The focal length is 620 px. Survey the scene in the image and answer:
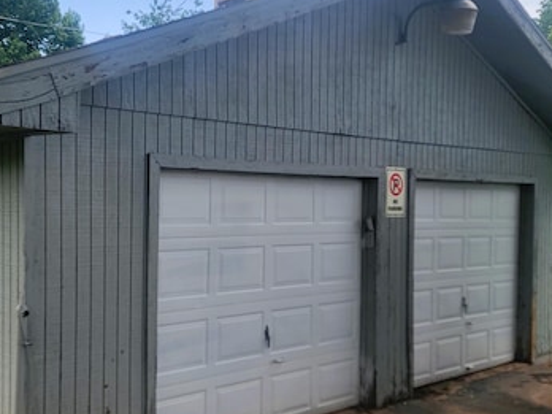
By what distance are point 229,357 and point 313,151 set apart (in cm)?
177

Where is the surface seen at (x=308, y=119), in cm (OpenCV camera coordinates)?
(25, -70, 502)

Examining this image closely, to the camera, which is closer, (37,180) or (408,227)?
(37,180)

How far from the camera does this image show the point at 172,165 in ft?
13.4

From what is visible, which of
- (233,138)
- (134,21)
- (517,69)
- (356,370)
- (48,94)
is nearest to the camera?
(48,94)

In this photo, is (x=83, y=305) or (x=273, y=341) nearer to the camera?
(x=83, y=305)

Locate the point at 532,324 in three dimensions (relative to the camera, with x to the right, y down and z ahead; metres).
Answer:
(2.97, 1.37, 7.54)

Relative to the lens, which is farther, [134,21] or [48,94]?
[134,21]

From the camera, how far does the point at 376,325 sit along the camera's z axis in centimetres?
559

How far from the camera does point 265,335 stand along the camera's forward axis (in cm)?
486

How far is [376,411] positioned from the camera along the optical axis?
217 inches

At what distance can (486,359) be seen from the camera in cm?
713

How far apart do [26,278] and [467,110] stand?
16.1ft

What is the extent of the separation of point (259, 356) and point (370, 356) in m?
1.24

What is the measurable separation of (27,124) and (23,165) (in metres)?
0.27

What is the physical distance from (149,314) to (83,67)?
1636mm

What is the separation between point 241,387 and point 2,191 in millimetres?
2318

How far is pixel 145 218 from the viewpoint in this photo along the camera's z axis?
3.94 m

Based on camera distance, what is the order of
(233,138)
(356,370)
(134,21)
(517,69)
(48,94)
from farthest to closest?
(134,21) > (517,69) > (356,370) > (233,138) > (48,94)

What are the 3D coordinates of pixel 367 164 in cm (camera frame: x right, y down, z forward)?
(79, -38, 554)

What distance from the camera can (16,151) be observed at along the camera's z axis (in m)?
3.41

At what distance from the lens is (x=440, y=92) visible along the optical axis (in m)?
6.29

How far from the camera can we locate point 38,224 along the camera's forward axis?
11.1 ft
